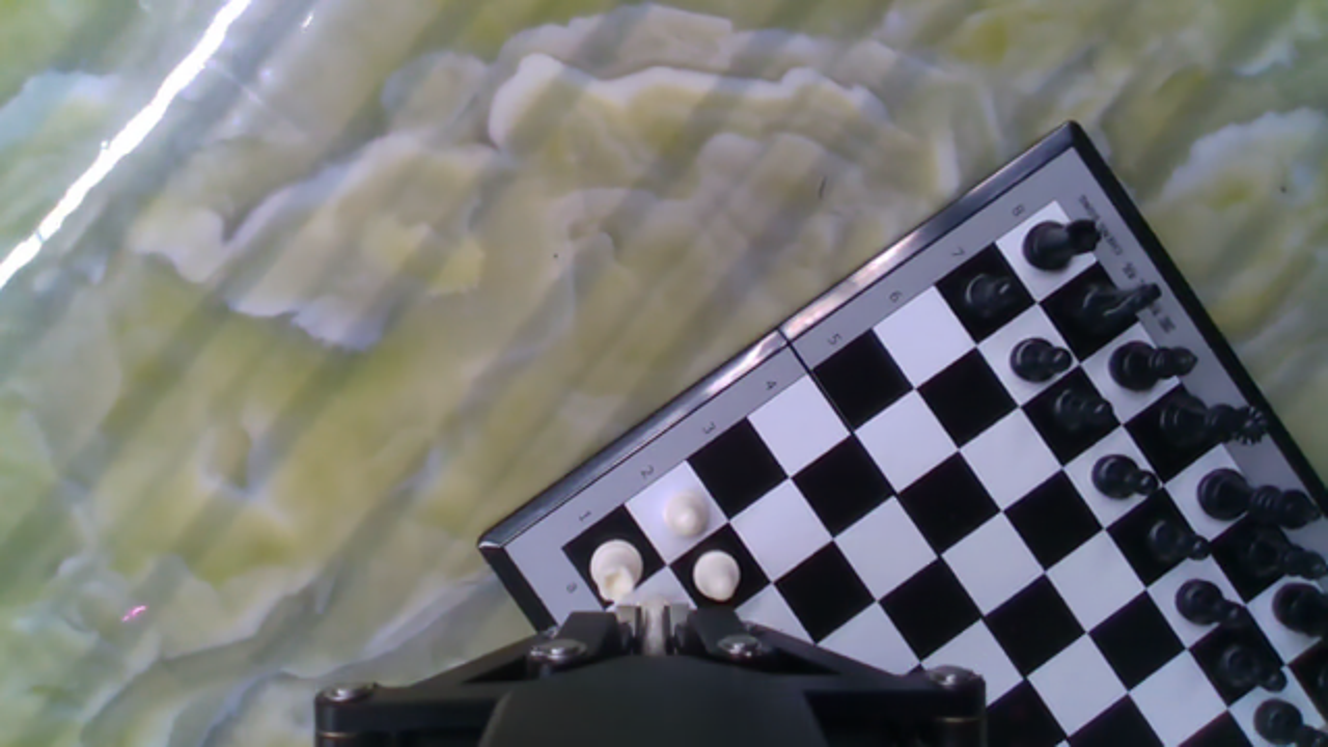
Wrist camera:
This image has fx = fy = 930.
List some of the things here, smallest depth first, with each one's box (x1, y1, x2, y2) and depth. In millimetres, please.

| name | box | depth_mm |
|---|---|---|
| white chess piece | [589, 540, 643, 604] | 274 |
| white chess piece | [693, 550, 741, 602] | 274 |
| white chess piece | [664, 490, 710, 537] | 276 |
| black chess piece | [1023, 220, 1102, 272] | 278 |
| black chess piece | [1011, 338, 1073, 384] | 279 |
| black chess piece | [1108, 342, 1197, 392] | 279 |
| black chess piece | [1091, 454, 1160, 500] | 280 |
| black chess piece | [1052, 388, 1114, 432] | 281 |
| black chess piece | [963, 274, 1019, 317] | 282 |
| black and white chessboard | [481, 125, 1328, 747] | 282 |
| black chess piece | [1077, 284, 1162, 332] | 282 |
| black chess piece | [1174, 579, 1247, 627] | 282 |
| black chess piece | [1147, 519, 1212, 564] | 283 |
| black chess piece | [1197, 469, 1322, 529] | 283 |
| black chess piece | [1160, 394, 1268, 448] | 283 |
| black chess piece | [1218, 643, 1289, 693] | 284 |
| black chess piece | [1235, 527, 1328, 579] | 284 |

